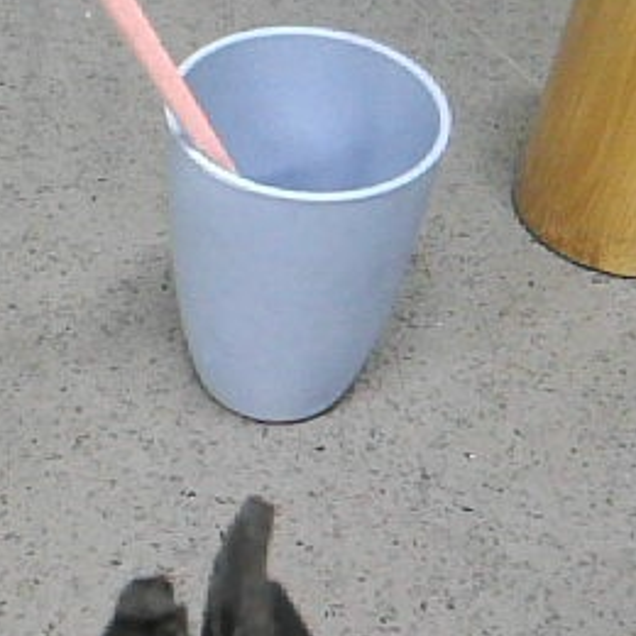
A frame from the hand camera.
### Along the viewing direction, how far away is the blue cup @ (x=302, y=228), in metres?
0.309

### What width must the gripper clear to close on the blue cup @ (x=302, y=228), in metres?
0.069

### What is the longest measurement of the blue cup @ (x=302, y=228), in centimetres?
11.9

